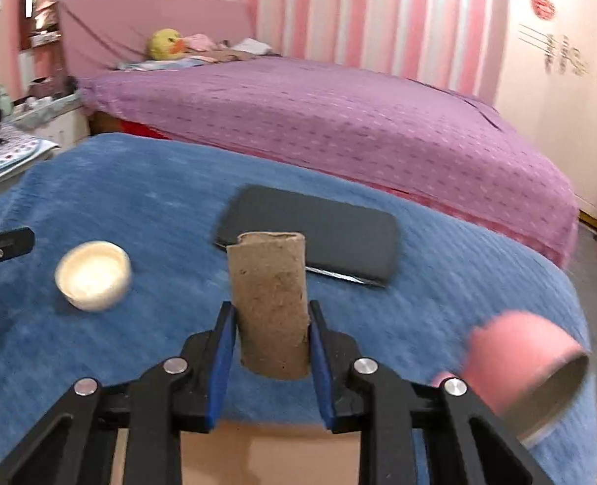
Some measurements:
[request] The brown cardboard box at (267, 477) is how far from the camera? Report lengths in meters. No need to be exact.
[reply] Around 0.12 meters.
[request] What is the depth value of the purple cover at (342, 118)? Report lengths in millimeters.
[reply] Around 801 millimeters.
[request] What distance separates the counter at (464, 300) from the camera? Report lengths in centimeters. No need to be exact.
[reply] Around 22 centimeters.
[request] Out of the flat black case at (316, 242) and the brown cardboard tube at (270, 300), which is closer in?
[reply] The brown cardboard tube.
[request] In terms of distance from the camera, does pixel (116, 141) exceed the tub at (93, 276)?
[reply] Yes.
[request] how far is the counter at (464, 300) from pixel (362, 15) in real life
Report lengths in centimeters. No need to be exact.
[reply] Around 275 centimeters.
